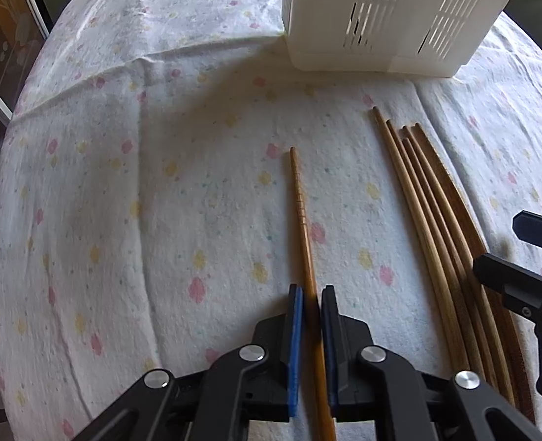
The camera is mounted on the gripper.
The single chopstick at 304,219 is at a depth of 5.6 in.
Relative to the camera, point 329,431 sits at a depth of 4.2 in.
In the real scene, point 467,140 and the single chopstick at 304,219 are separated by 5.0 in, point to point.
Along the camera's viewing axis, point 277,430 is 4.2 in out.
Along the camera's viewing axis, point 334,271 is 5.3 in out.
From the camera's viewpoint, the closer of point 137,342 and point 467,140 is point 137,342.
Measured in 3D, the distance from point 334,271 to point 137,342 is 3.8 in.
